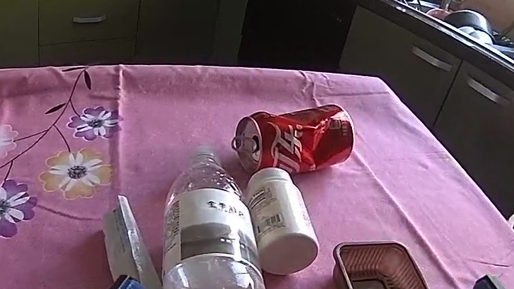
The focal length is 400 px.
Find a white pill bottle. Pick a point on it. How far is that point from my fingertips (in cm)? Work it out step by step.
Where the fingertips would meet: at (306, 274), depth ≈ 13.1 cm
White pill bottle: at (281, 219), depth ≈ 27.9 cm
Forward = object depth - fingertip depth = 27.9 - 13.1 = 14.8 cm
Right of the fingertips ≈ -1.7 cm
Down from the fingertips ≈ 0.0 cm
Distance = √(forward² + right² + down²) = √(14.8² + (-1.7)² + 0.0²) = 14.9 cm
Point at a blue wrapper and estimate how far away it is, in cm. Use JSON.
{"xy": [139, 264], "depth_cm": 23.6}
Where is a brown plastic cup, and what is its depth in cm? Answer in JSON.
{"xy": [380, 280], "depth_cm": 31.4}
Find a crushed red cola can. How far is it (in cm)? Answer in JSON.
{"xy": [301, 139], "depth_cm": 36.5}
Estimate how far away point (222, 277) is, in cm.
21.3
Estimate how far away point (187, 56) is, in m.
1.805
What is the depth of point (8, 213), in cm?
25.6
